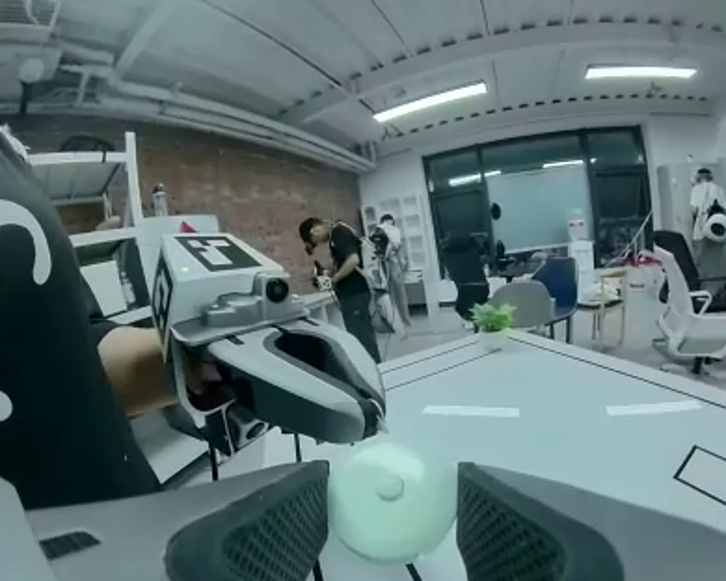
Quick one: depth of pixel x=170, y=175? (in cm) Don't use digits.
two hundred seventeen centimetres

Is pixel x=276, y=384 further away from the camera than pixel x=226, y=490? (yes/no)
yes

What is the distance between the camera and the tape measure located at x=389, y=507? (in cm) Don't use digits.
eight centimetres

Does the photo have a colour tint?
Yes, the whole image has a cool, slightly green tint.

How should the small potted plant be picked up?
Grip the pot gently, not the leaves.

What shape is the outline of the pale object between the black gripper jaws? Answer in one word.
Round

